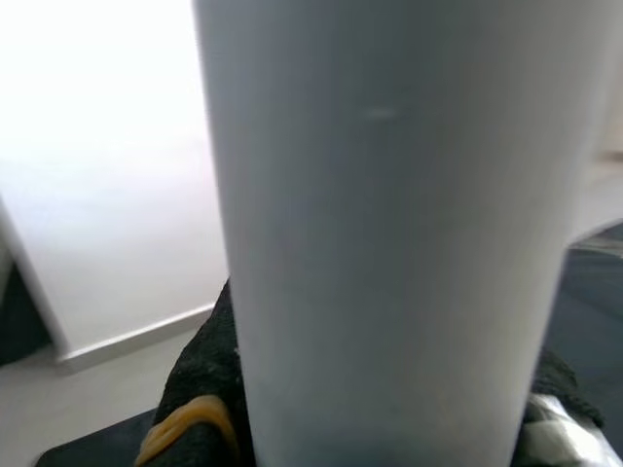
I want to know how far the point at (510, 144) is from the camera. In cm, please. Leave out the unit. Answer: 4.5
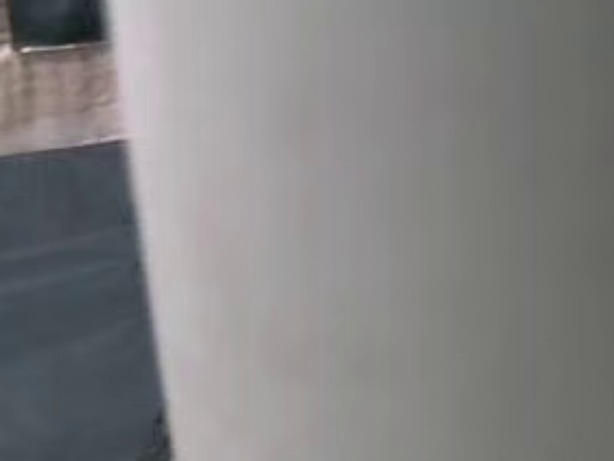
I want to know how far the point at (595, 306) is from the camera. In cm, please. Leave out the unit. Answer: 4.6
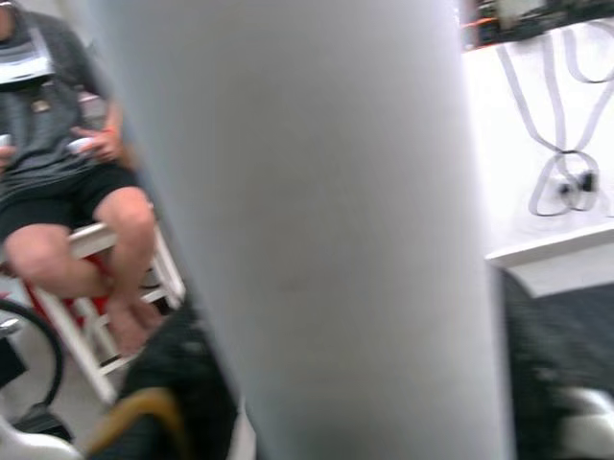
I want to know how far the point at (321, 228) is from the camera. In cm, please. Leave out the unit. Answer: 4.7
